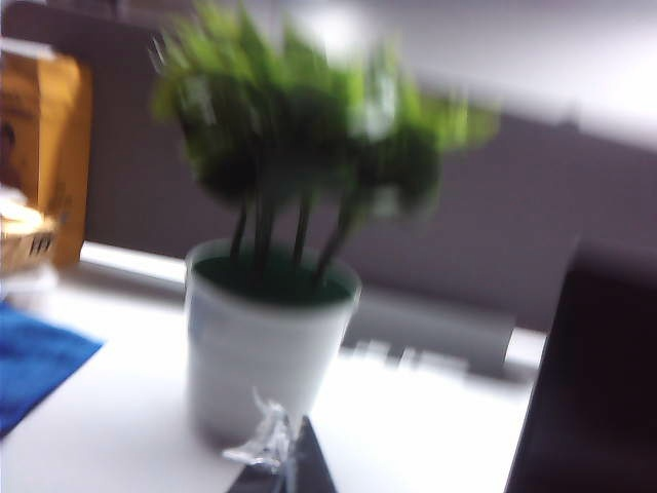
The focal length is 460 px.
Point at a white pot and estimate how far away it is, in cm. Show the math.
Position in the image: (272, 349)
Opposite edges: (189, 335), (327, 364)
Span in the image = sqrt((327 - 189)**2 + (364 - 335)**2) = 141 px
True span ~ 12.1 cm
Depth = focal length * true span / span in the image = 460 * 12.1 / 141 = 39.5 cm
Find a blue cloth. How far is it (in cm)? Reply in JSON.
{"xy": [42, 354], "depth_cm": 45.5}
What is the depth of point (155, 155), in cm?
68.2
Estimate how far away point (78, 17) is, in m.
0.636
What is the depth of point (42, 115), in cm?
57.3
